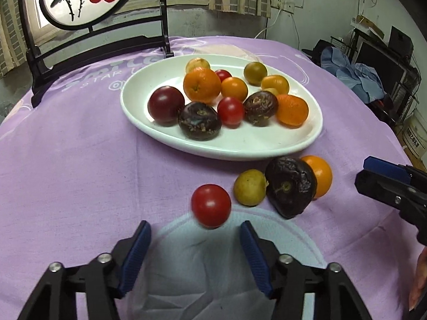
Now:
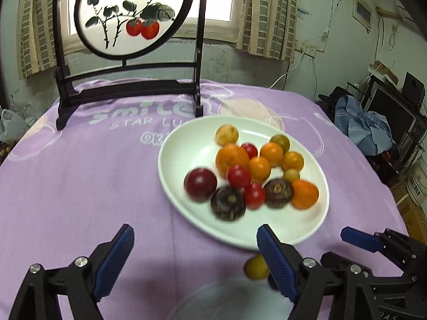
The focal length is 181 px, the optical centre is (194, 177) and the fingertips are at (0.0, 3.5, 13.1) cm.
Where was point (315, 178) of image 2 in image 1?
[301, 95]
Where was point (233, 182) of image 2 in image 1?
[204, 101]
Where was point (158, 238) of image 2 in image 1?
[122, 169]
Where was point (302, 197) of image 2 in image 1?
[288, 110]
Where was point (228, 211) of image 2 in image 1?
[198, 123]
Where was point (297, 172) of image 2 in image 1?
[278, 91]
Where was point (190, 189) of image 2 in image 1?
[154, 110]
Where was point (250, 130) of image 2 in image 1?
[224, 64]
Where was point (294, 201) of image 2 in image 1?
[279, 114]
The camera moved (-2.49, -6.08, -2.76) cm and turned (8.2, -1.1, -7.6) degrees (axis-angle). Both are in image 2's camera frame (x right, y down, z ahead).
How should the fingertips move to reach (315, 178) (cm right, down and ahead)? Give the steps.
Same point in image 1: (301, 95)
Lens distortion: too large to triangulate
Depth ≈ 24.2 cm
Right of the camera ≈ 19.3 cm
Down from the camera ≈ 0.2 cm
Offset = (right, down, depth) − fingertips = (19.3, 0.2, 24.2) − (0.0, 3.5, 13.1) = (19.3, -3.3, 11.1) cm
Between the fingers? no
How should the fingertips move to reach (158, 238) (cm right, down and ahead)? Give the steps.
Same point in image 1: (122, 169)
Lens distortion: too large to triangulate
Depth ≈ 18.7 cm
Right of the camera ≈ -3.9 cm
Down from the camera ≈ 6.8 cm
Offset = (right, down, depth) − fingertips = (-3.9, 6.8, 18.7) − (0.0, 3.5, 13.1) = (-3.9, 3.3, 5.6) cm
Between the fingers? no
